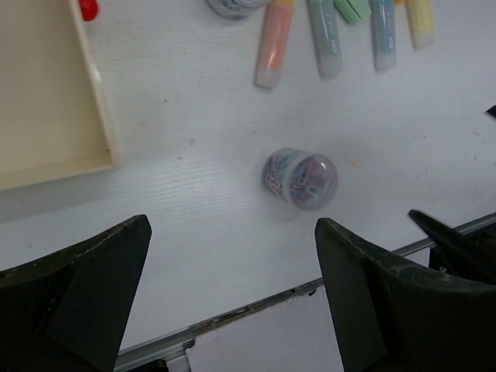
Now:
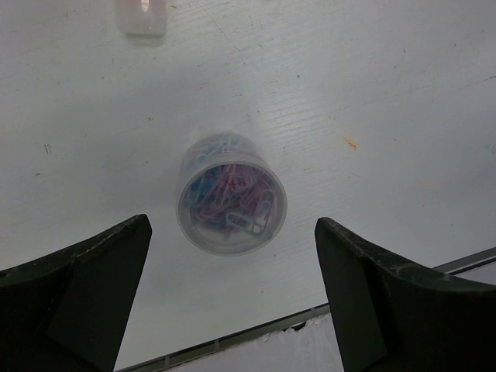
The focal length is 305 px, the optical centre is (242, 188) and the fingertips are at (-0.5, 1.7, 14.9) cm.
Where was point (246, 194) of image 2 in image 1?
[317, 176]
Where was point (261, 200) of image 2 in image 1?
[324, 180]
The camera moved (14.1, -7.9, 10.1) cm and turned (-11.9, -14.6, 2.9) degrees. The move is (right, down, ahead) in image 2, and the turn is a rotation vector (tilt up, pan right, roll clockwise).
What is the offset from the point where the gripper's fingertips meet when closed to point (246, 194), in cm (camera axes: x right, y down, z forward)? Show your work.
Match in image 1: (317, 176)
Lens distortion: small
With the camera's turn undone = (317, 176) rotated by (11.9, 14.6, -2.9) degrees = (409, 99)
Shift in x = 409 − 246 = 163 px
Pixels from centre = 409 − 242 = 167 px
Depth = (focal length × move right − pixels from centre × move ahead) / shift = (305 × 14.1 − 167 × 10.1) / 163 = (4300.5 − 1686.7) / 163 = 2613.8 / 163 = 16.0 cm
Right of the camera = (x − centre x) × depth / focal length = (246 − 242) × 16.0 / 305 = 0.2 cm
Down from the camera = (y − centre y) × depth / focal length = (194 − 188) × 16.0 / 305 = 0.3 cm
Offset = (right, down, depth) − fingertips = (0.2, 0.3, 16.0) − (-0.5, 1.7, 14.9) = (0.7, -1.4, 1.1) cm
Would closing now pinch that exact spot? no
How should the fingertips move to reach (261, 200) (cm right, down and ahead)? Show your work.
Match in image 1: (324, 180)
Lens distortion: small
With the camera's turn undone = (324, 180) rotated by (11.9, 14.6, -2.9) degrees = (418, 103)
Shift in x = 418 − 261 = 157 px
Pixels from centre = 418 − 242 = 176 px
Depth = (focal length × move right − pixels from centre × move ahead) / shift = (305 × 14.1 − 176 × 10.1) / 157 = (4300.5 − 1777.6) / 157 = 2522.9 / 157 = 16.1 cm
Right of the camera = (x − centre x) × depth / focal length = (261 − 242) × 16.1 / 305 = 1.0 cm
Down from the camera = (y − centre y) × depth / focal length = (200 − 188) × 16.1 / 305 = 0.6 cm
Offset = (right, down, depth) − fingertips = (1.0, 0.6, 16.1) − (-0.5, 1.7, 14.9) = (1.5, -1.1, 1.2) cm
Would closing now pinch that exact spot? no
